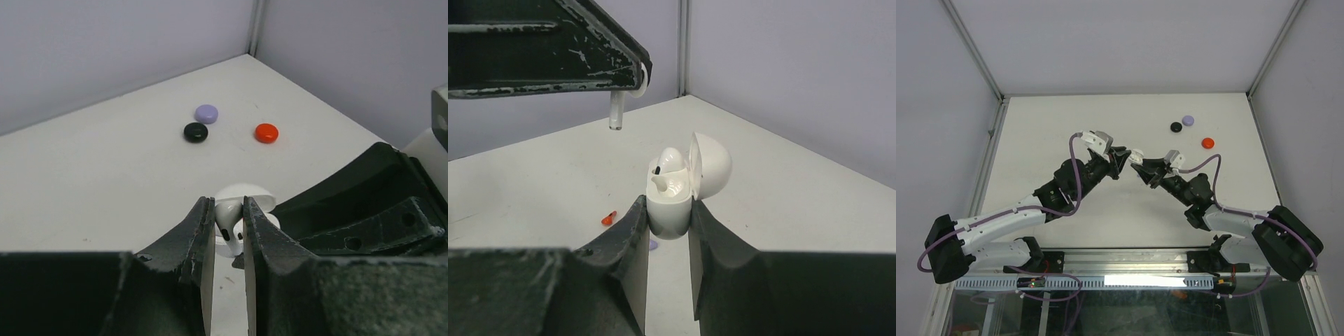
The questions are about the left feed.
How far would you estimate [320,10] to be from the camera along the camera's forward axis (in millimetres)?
674

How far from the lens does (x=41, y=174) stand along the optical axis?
19.31 inches

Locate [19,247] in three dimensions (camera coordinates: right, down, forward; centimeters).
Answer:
(-28.4, 11.1, 40.4)

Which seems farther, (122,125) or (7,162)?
(122,125)

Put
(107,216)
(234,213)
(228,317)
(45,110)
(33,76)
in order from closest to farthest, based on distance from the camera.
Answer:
(234,213) → (228,317) → (107,216) → (33,76) → (45,110)

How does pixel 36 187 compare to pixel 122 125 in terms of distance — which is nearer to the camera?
pixel 36 187

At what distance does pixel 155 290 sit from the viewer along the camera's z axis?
0.152ft

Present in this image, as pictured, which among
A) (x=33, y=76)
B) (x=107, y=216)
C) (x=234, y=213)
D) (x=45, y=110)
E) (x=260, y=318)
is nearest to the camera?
(x=260, y=318)

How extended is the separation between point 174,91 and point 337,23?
1.339ft

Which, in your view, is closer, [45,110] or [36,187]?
[36,187]

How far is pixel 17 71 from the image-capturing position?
0.514m

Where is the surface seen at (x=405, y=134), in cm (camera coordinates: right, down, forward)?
(41.4, -7.5, 64.7)

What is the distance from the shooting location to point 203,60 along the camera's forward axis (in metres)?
0.791

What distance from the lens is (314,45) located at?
725 mm

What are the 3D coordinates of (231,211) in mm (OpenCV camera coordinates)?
(4, 23, 151)

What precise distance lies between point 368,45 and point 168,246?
700 mm

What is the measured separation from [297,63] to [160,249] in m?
0.801

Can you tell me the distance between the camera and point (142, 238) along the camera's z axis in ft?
1.416

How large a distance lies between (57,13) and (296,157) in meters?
0.501

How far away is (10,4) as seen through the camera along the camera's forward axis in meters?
0.453

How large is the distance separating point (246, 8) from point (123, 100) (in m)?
0.419

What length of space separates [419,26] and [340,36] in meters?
0.163

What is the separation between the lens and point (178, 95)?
680 mm
